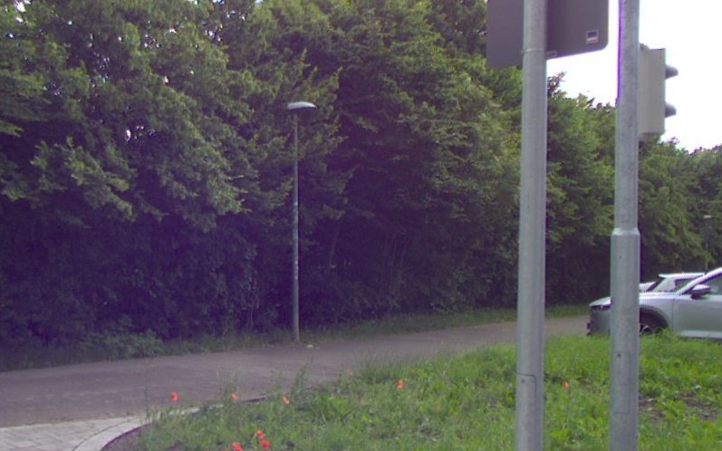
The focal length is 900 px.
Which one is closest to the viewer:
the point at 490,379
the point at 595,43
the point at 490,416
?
the point at 595,43

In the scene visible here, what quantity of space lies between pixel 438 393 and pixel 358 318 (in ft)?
40.7

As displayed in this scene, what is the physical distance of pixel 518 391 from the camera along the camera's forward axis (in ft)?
33.4

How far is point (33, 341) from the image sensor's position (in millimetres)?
12460

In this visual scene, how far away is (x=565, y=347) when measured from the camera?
13.4 m

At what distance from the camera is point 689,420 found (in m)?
9.27

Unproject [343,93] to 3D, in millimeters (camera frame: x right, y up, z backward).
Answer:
(-414, 2646, -19254)

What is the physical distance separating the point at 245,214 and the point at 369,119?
133 inches

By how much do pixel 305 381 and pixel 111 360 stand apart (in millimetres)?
3112

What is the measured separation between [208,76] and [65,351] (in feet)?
14.5

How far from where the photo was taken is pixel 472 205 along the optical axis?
24522 mm

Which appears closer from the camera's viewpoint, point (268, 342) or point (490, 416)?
point (490, 416)

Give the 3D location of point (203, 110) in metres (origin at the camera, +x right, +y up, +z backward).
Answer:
(-2.32, 1.63, -13.17)

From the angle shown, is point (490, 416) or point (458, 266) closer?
point (490, 416)

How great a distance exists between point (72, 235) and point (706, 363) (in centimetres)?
872

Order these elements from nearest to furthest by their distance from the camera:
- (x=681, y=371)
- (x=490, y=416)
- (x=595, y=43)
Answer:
(x=595, y=43) < (x=490, y=416) < (x=681, y=371)

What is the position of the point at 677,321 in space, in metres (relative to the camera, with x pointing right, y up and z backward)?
(5.19, -1.58, -16.72)

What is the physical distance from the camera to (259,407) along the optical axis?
25.8 ft

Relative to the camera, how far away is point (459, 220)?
25.1m

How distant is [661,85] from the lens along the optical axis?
6.90m

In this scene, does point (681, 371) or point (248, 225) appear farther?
point (248, 225)

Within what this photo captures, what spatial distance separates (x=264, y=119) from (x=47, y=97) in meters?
4.93

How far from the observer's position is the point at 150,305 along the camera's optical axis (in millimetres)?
14973
